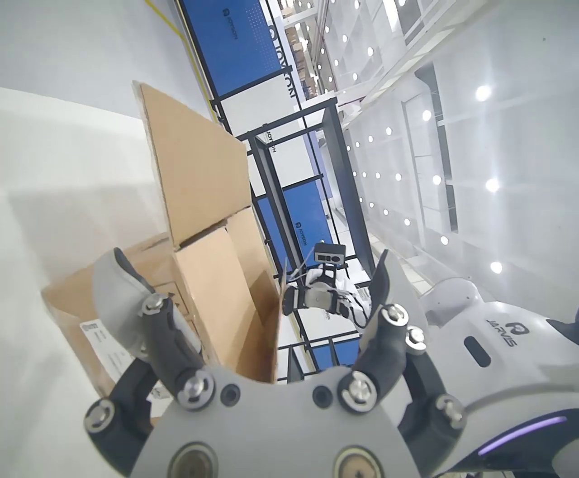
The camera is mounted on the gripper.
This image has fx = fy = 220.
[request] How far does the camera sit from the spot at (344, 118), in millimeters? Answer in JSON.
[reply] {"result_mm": 6151}
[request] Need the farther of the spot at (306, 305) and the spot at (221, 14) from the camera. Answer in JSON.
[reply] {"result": "spot at (221, 14)"}
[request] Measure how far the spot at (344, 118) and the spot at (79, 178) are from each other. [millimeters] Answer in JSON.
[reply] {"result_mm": 7189}
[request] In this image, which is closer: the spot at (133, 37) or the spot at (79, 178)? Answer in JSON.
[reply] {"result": "spot at (79, 178)"}
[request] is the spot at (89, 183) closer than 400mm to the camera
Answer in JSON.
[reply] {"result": true}
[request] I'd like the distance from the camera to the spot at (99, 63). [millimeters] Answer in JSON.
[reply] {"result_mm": 1101}
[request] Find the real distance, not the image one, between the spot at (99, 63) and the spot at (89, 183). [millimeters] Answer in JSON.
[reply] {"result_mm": 1439}
